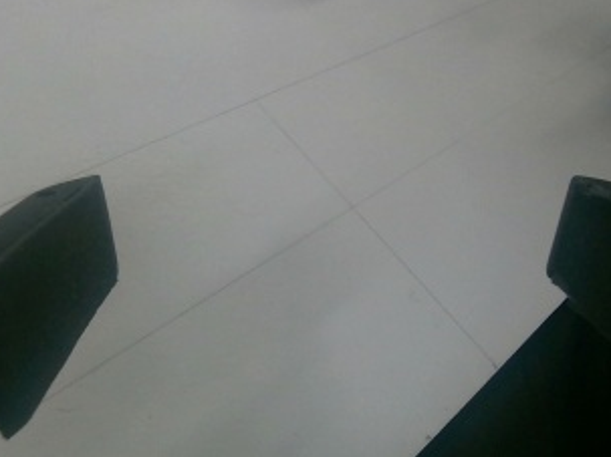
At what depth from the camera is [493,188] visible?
0.27 metres

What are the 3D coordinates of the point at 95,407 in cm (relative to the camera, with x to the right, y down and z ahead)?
(-8.2, 7.1, 17.0)

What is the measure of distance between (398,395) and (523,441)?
0.198 feet

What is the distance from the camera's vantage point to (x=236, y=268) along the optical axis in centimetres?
21.1

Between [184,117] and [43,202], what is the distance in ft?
0.63

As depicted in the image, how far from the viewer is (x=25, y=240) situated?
0.06 metres

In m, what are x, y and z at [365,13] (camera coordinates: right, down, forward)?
(0.046, -0.165, 0.335)

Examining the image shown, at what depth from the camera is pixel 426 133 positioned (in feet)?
0.92

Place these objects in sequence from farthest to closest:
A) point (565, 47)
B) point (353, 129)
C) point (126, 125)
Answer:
point (565, 47) → point (353, 129) → point (126, 125)

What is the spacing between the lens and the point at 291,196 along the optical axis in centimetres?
23.8

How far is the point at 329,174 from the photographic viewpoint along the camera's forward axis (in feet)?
0.82

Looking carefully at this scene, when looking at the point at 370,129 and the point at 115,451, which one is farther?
the point at 370,129

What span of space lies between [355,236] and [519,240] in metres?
0.10

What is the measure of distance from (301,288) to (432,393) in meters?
0.08

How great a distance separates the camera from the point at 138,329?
7.43 inches

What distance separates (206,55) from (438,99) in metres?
0.16

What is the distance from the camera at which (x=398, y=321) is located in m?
0.21

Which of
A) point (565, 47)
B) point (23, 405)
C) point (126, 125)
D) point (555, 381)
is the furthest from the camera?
point (565, 47)

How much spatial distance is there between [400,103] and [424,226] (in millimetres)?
94

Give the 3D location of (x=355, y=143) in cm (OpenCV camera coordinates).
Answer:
(3.0, -5.1, 26.5)

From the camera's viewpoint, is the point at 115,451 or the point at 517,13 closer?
the point at 115,451

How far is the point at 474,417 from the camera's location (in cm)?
19.5
